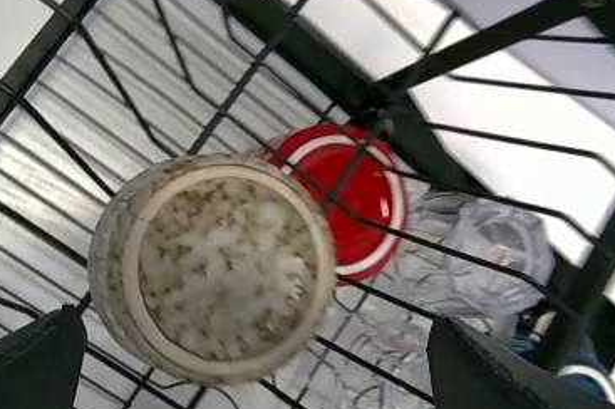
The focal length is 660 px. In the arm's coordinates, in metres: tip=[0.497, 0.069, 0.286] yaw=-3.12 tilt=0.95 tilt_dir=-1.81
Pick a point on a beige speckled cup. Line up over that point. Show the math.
Beige speckled cup: pixel (210, 252)
Going straight down, the gripper lands at: (218, 315)
Offset right in the image: about -0.003 m
Offset up in the image: about 0.018 m
Image right, in the arm's axes = (cos(yaw), sin(yaw)) = (cos(-3.12), sin(-3.12)) = (-1.000, -0.022)
Image up, in the arm's axes = (-sin(yaw), cos(yaw)) = (0.022, -1.000)
Move = offset right * image right + offset up * image up = -0.003 * (-1.000, -0.022) + 0.018 * (0.022, -1.000) = (0.003, -0.018) m
New position = tip + move = (0.497, 0.069) + (0.003, -0.018) = (0.500, 0.051) m
Length of the move = sqrt(0.003^2 + (-0.018)^2) = 0.018 m
Lined up already (within 0.02 m)? 0.018 < 0.02, so yes
